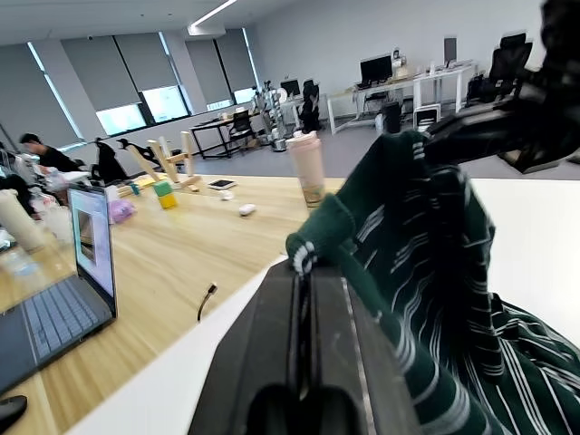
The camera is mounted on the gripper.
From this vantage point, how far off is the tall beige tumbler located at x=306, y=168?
66.9cm
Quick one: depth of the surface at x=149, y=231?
80.9cm
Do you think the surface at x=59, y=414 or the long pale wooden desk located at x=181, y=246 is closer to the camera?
the surface at x=59, y=414
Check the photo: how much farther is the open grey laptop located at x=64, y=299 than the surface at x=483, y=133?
39.1cm
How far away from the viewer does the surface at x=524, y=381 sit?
22.1cm
